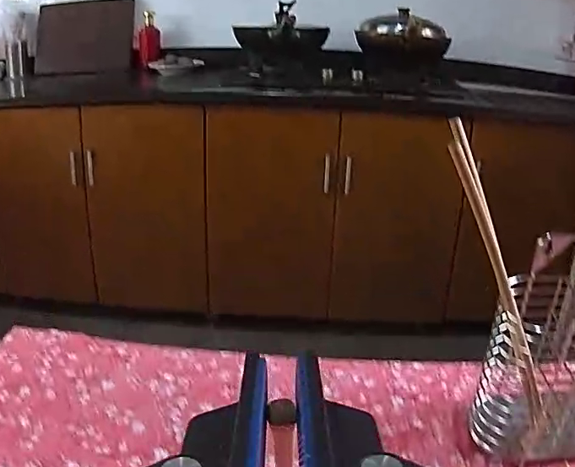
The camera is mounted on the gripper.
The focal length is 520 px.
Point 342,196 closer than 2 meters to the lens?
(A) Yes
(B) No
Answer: (A) Yes
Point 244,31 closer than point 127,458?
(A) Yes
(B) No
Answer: (B) No
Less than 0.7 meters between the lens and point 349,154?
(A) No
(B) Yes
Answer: (A) No
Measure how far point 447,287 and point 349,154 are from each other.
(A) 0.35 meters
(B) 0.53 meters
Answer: (B) 0.53 meters
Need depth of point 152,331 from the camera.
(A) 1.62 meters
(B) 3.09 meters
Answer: (A) 1.62 meters
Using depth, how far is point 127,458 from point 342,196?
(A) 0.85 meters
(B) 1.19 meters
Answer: (B) 1.19 meters
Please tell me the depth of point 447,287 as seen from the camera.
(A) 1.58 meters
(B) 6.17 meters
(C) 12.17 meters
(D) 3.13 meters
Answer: (A) 1.58 meters
